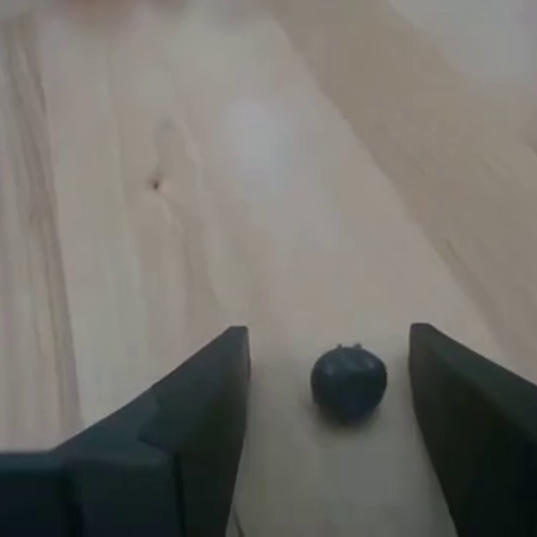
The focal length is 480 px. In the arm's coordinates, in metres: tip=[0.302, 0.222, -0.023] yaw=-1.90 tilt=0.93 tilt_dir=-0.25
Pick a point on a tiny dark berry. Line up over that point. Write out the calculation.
Tiny dark berry: at (349, 382)
Going straight down, the gripper lands at: (339, 349)
Offset right in the picture ≈ 0.002 m
Offset up in the picture ≈ -0.014 m
Picture right, in the arm's axes = (cos(yaw), sin(yaw)) = (cos(-1.90), sin(-1.90)) = (-0.323, -0.946)
Picture up, in the arm's axes = (-sin(yaw), cos(yaw)) = (0.946, -0.323)
Move = offset right · picture right + offset up · picture up = 0.002 · (-0.323, -0.946) + (-0.014) · (0.946, -0.323) = (-0.014, 0.003) m
Target = tip + move = (0.302, 0.222) + (-0.014, 0.003) = (0.288, 0.225) m
Length of the move = √((-0.014)² + 0.003²) = 0.014 m
Lined up before moving (within 0.02 m)? 0.014 < 0.02, so yes
